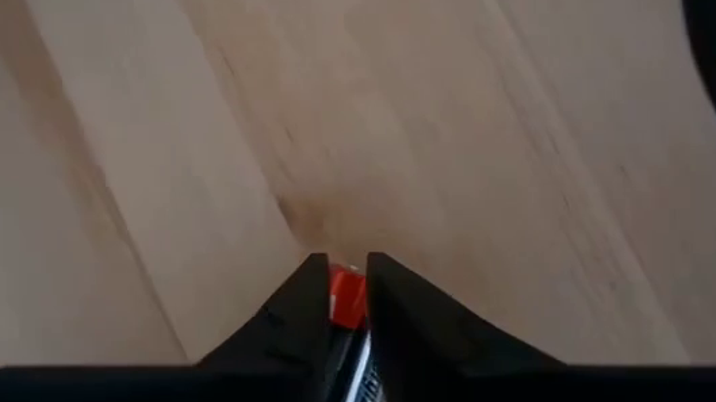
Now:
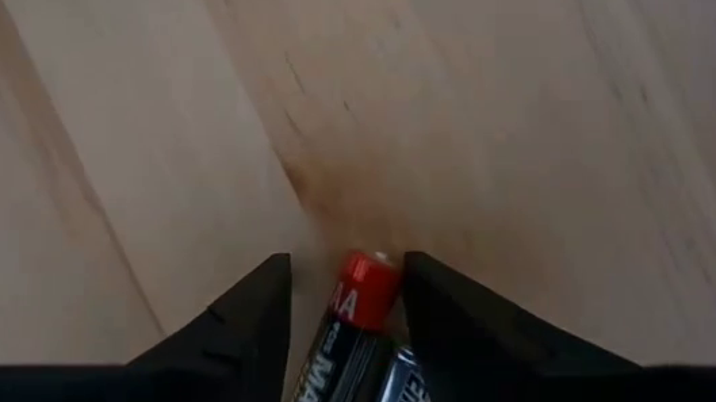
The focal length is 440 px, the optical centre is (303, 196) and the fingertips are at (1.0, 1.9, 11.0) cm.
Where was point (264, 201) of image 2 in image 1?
[262, 228]
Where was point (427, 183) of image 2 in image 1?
[392, 212]
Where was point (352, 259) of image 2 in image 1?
[332, 271]
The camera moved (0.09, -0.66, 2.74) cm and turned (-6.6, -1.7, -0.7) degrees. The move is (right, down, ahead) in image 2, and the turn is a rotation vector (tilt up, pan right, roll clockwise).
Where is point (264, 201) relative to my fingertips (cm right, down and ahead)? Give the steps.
In image 1: (262, 228)
Lens distortion: small
With the camera's turn undone = (262, 228) rotated by (6.6, 1.7, 0.7) degrees = (275, 177)
Disparity in y = 177 - 201 = -24 px
Pixels from centre = 177 - 196 = -19 px
Depth = (focal length · move down - pixels from centre · move ahead) / disparity = (440 · (-0.66) - (-19) · 2.74) / (-24) = (-290.4 - (-52.06)) / (-24) = -238.34 / (-24) = 9.9 cm
Right of the camera = (x - centre x) · depth / focal length = (264 - 303) · 9.9 / 440 = -0.9 cm
Down from the camera = (y - centre y) · depth / focal length = (201 - 196) · 9.9 / 440 = 0.1 cm
Offset = (right, down, depth) - fingertips = (-0.9, 0.1, 9.9) - (1.0, 1.9, 11.0) = (-1.9, -1.8, -1.1) cm
If I closed now, would that point be between the fingertips? no
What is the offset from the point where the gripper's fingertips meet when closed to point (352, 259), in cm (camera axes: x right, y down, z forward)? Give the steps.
In image 1: (332, 271)
Lens distortion: small
With the camera's turn undone = (332, 271) rotated by (6.6, 1.7, 0.7) degrees = (344, 220)
Disparity in y = 220 - 259 = -39 px
Pixels from centre = 220 - 196 = 24 px
Depth = (focal length · move down - pixels from centre · move ahead) / disparity = (440 · (-0.66) - 24 · 2.74) / (-39) = (-290.4 - 65.76) / (-39) = -356.16 / (-39) = 9.1 cm
Right of the camera = (x - centre x) · depth / focal length = (352 - 303) · 9.1 / 440 = 1.0 cm
Down from the camera = (y - centre y) · depth / focal length = (259 - 196) · 9.1 / 440 = 1.3 cm
Offset = (right, down, depth) - fingertips = (1.0, 1.3, 9.1) - (1.0, 1.9, 11.0) = (0.0, -0.6, -1.9) cm
If I closed now, would that point be between the fingertips? maybe
